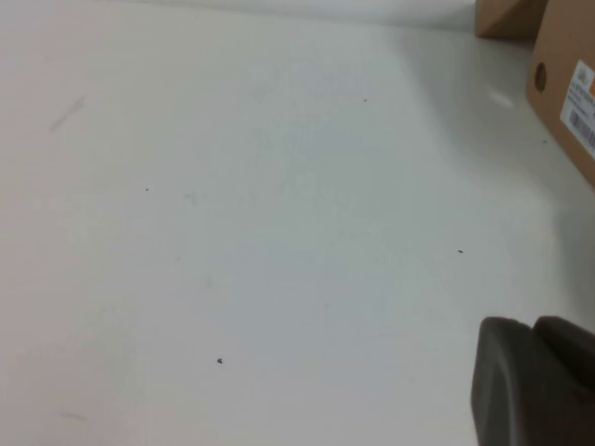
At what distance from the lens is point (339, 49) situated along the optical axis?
0.586 m

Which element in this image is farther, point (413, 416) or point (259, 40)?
point (259, 40)

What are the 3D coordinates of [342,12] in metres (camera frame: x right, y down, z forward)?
(0.044, -0.208, 0.613)

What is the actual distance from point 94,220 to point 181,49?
254 mm

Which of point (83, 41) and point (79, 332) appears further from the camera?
point (83, 41)

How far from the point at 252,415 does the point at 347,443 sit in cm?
4.0

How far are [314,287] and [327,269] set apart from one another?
0.017 m

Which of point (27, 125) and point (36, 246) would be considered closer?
point (36, 246)

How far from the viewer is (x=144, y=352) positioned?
10.68 inches

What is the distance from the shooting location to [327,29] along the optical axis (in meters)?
0.623

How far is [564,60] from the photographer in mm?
432

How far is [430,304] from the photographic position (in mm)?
318

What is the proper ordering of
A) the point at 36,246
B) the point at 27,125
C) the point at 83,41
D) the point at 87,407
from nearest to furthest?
the point at 87,407 < the point at 36,246 < the point at 27,125 < the point at 83,41

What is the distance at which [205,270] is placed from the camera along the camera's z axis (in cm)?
31.9

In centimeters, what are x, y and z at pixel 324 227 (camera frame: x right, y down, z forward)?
(1.6, 0.3, 36.1)

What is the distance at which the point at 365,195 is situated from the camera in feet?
1.288

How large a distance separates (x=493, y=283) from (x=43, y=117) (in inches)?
12.47

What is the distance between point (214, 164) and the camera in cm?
40.3

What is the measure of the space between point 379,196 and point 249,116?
0.423 feet

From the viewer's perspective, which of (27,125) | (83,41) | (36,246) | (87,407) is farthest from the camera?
(83,41)

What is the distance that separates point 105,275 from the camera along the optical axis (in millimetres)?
308

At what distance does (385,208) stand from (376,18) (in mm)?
304

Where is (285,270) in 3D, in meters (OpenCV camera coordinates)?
(-0.006, 0.026, 0.326)
